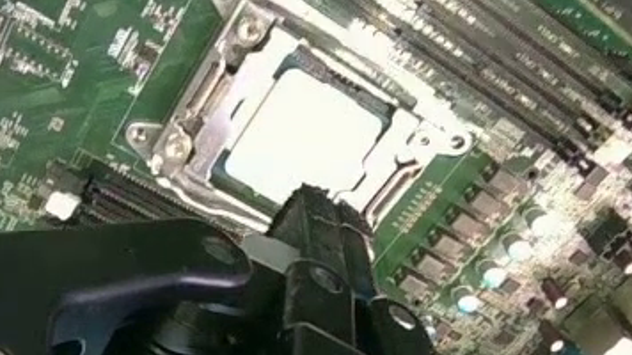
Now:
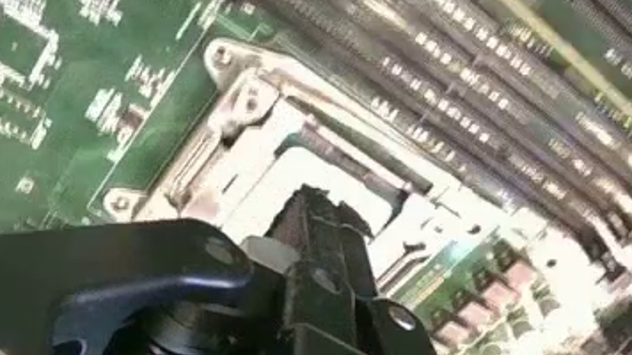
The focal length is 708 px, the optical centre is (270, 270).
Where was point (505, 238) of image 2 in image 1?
[487, 151]
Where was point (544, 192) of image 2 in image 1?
[517, 103]
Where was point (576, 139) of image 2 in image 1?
[540, 48]
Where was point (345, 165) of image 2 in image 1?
[337, 84]
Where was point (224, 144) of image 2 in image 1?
[229, 71]
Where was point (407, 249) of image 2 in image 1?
[398, 166]
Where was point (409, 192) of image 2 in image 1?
[396, 107]
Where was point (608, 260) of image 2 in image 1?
[580, 159]
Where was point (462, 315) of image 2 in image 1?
[455, 227]
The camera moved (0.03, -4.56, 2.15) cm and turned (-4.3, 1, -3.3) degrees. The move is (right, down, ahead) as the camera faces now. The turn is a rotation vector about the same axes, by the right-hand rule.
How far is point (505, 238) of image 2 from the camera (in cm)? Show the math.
In image 1: (487, 151)
Lens distortion: small
With the camera's turn undone = (487, 151) rotated by (4.3, -1, 3.3) degrees = (485, 109)
Shift in y = 109 - 238 = -129 px
Pixels from centre = 109 - 270 = -161 px
Depth = (focal length × move down - pixels from centre × move ahead) / shift = (708 × (-4.56) - (-161) × 2.15) / (-129) = (-3228.48 - (-346.15)) / (-129) = -2882.33 / (-129) = 22.3 cm
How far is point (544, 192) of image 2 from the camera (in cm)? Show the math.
In image 1: (517, 103)
Lens distortion: small
With the camera's turn undone = (517, 103) rotated by (4.3, -1, 3.3) degrees = (519, 62)
Shift in y = 62 - 192 = -130 px
Pixels from centre = 62 - 270 = -208 px
Depth = (focal length × move down - pixels from centre × move ahead) / shift = (708 × (-4.56) - (-208) × 2.15) / (-130) = (-3228.48 - (-447.2)) / (-130) = -2781.28 / (-130) = 21.4 cm
